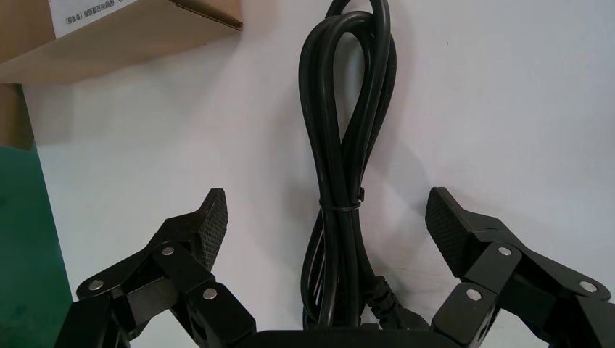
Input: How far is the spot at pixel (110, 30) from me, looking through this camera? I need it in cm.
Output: 15.1 centimeters
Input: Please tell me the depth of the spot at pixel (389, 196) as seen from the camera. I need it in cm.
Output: 16.3 centimeters
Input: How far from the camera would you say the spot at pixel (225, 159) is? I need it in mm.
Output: 198 millimeters
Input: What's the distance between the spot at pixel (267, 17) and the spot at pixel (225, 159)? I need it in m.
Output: 0.086 meters
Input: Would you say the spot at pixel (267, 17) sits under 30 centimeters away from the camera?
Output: yes
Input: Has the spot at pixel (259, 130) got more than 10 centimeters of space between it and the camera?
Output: yes
